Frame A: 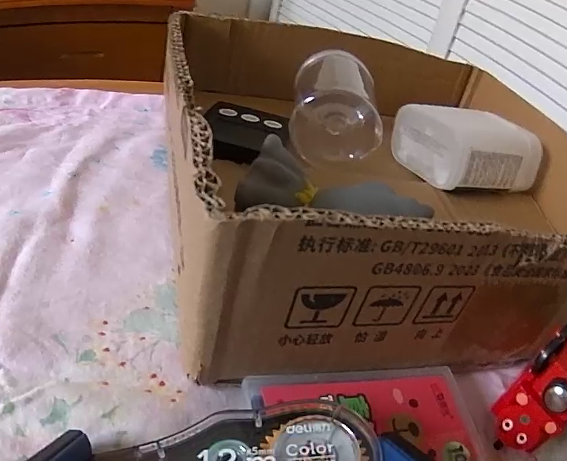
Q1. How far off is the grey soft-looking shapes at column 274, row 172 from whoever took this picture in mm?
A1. 185

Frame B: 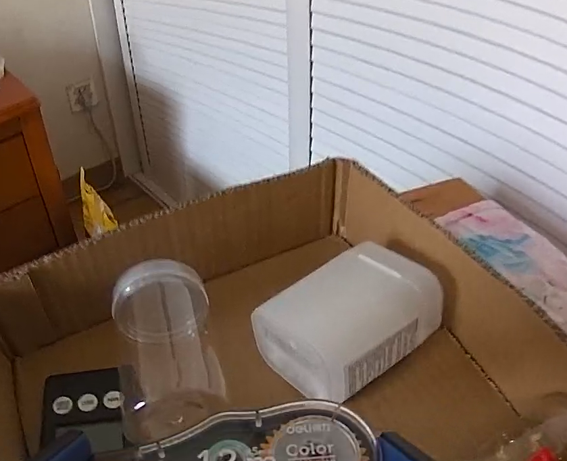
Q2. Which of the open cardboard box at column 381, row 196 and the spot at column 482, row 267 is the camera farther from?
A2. open cardboard box at column 381, row 196

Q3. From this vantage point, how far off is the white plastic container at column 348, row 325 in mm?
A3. 231

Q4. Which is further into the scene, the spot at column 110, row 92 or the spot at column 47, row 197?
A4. spot at column 110, row 92

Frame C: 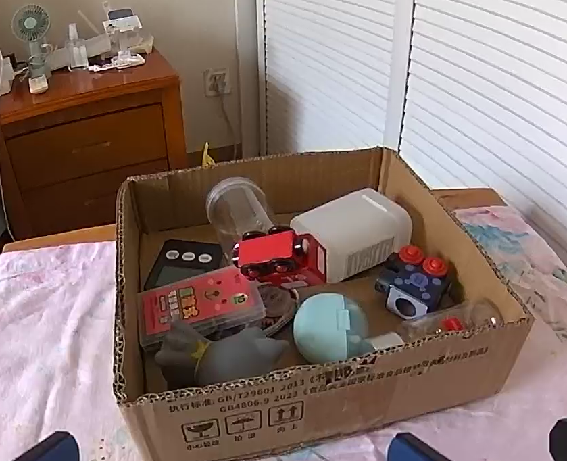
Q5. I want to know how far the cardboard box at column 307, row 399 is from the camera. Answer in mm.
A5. 260

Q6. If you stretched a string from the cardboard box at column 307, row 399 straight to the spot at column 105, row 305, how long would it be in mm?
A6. 213

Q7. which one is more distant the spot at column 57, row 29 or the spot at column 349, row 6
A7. spot at column 57, row 29

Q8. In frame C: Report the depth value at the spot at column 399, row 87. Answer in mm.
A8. 855

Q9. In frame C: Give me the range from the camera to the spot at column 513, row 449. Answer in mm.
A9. 288

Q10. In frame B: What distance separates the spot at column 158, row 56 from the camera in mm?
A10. 1150

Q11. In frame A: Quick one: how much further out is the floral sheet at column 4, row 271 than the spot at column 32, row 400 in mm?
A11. 45

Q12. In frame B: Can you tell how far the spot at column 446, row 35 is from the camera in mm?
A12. 507

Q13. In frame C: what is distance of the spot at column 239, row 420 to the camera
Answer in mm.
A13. 256

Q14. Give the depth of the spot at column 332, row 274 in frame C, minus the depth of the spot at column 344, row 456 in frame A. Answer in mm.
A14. 271

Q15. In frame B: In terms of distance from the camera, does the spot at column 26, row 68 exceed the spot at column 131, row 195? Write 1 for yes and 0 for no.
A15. 0

